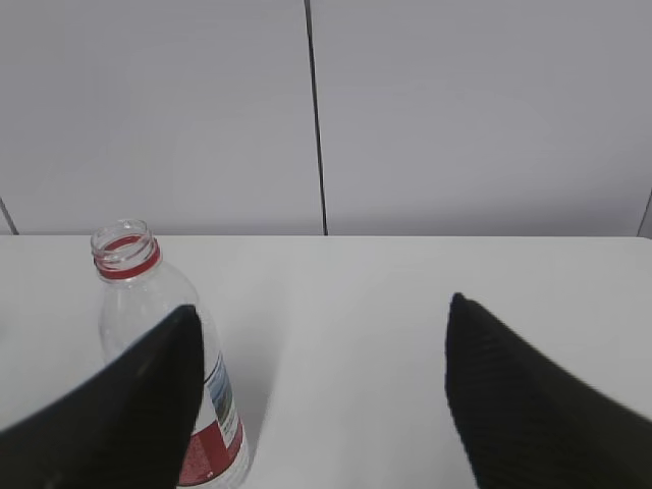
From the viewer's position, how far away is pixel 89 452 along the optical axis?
66mm

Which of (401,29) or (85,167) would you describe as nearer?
(401,29)

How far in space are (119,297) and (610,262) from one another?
1.633ft

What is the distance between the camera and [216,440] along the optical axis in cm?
32.7

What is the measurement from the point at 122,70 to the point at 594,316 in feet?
1.744

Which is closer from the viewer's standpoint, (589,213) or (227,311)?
(227,311)

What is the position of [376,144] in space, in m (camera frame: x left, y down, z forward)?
(-0.054, -0.091, 0.559)

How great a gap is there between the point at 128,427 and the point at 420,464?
1.131 ft

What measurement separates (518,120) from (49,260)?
0.567 m

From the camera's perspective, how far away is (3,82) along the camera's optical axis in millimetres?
541

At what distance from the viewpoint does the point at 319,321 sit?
1.635 feet

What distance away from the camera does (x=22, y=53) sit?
1.707ft

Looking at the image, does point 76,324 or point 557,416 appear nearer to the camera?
point 557,416

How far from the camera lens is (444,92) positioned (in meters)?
0.520

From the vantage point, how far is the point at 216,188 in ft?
1.995

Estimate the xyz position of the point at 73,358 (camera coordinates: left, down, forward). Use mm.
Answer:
(244, 127, 482)

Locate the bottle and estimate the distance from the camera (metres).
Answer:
(153, 302), 0.269 metres

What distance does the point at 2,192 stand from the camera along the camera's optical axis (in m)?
0.630
